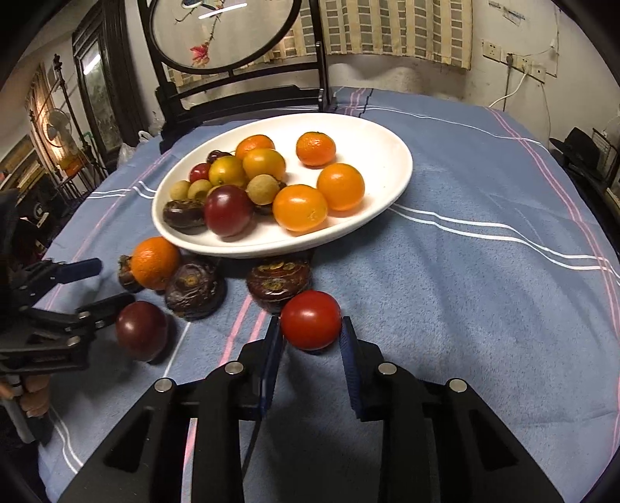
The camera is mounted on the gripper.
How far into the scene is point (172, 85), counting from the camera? 0.348 m.
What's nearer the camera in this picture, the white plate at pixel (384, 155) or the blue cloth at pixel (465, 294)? The blue cloth.
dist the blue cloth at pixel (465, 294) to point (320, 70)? 0.380 m.
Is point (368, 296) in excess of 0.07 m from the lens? Yes.
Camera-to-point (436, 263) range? 0.152 m.
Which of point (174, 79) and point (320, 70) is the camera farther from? Point (174, 79).
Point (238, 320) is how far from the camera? 0.148 m.
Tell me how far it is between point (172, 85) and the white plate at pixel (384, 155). 0.493 m.
